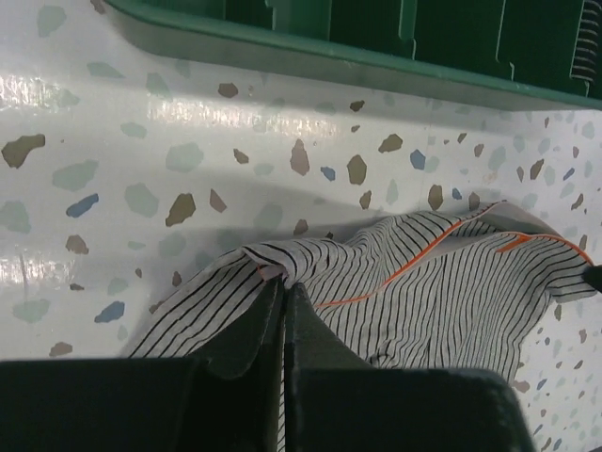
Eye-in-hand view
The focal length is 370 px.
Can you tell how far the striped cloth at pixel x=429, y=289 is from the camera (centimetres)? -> 27.0 centimeters
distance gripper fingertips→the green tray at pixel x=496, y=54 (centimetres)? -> 15.1 centimeters
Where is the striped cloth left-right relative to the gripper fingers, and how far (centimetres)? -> 9.9 centimeters to the right
